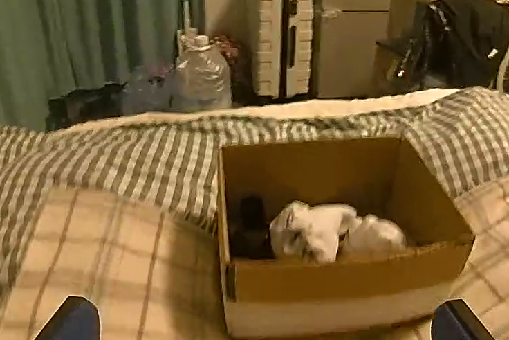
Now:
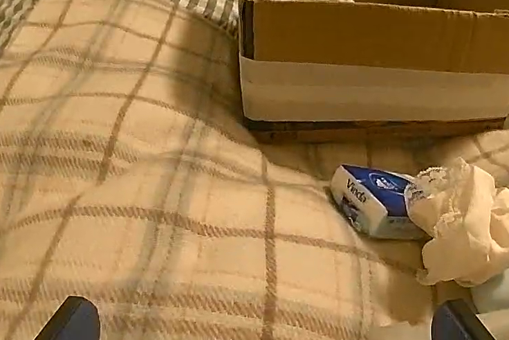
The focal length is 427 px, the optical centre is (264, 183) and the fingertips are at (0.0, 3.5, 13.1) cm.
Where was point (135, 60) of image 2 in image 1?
[134, 282]
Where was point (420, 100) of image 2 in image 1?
[369, 312]
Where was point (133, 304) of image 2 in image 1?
out of view
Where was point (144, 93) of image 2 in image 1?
[149, 327]
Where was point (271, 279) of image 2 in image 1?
out of view
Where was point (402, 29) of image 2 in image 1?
[353, 275]
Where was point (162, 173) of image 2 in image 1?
out of view
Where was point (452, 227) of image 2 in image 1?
out of view
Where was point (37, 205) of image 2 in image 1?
out of view
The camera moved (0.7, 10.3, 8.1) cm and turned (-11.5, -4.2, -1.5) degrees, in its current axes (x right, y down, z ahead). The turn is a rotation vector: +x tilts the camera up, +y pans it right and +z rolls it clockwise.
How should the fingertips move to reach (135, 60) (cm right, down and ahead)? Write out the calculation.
In image 1: (134, 282)
Lens distortion: too large to triangulate
Depth by eye ≈ 30.1 cm
Right of the camera ≈ -9.7 cm
Down from the camera ≈ -9.2 cm
From the fingertips = (right, down, depth) − fingertips = (-9.7, -9.2, 30.1) − (0.0, 3.5, 13.1) = (-9.7, -12.7, 17.0) cm
Between the fingers? no
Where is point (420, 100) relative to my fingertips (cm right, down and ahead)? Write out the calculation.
In image 1: (369, 312)
Lens distortion: too large to triangulate
Depth by eye ≈ 28.1 cm
Right of the camera ≈ 10.9 cm
Down from the camera ≈ -5.8 cm
From the fingertips = (right, down, depth) − fingertips = (10.9, -5.8, 28.1) − (0.0, 3.5, 13.1) = (10.9, -9.3, 15.0) cm
Between the fingers? no
